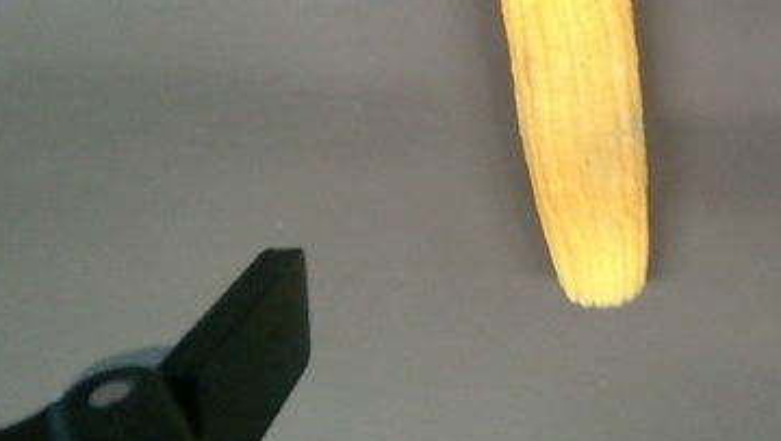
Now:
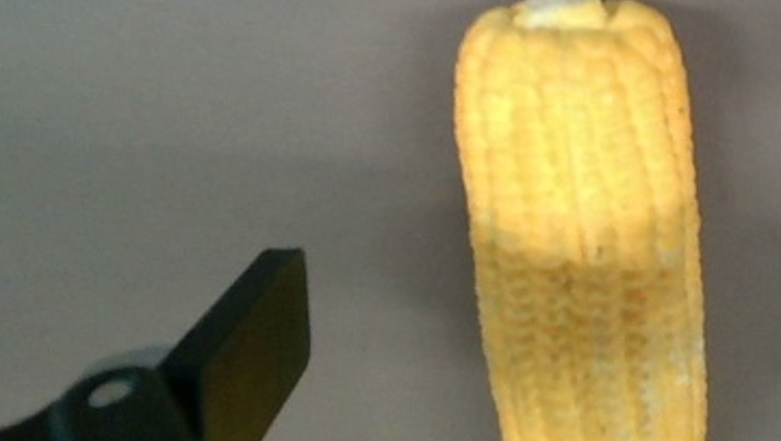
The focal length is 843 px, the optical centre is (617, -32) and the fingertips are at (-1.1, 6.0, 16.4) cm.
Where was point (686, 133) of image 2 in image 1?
[629, 8]
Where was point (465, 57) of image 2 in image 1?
out of view
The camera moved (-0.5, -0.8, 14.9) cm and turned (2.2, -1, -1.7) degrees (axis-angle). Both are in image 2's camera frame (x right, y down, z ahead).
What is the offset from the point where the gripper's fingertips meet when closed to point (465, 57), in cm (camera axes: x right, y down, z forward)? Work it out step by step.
Match in image 1: out of view, so can't triangulate
Estimated depth ≈ 17.3 cm
Right of the camera = (x − centre x) × depth ÷ focal length = (465 − 617) × 17.3 ÷ 843 = -3.1 cm
Down from the camera = (y − centre y) × depth ÷ focal length = (57 − (-32)) × 17.3 ÷ 843 = 1.8 cm
From the fingertips = (right, down, depth) − fingertips = (-3.1, 1.8, 17.3) − (-1.1, 6.0, 16.4) = (-2.0, -4.2, 0.9) cm
Between the fingers? no
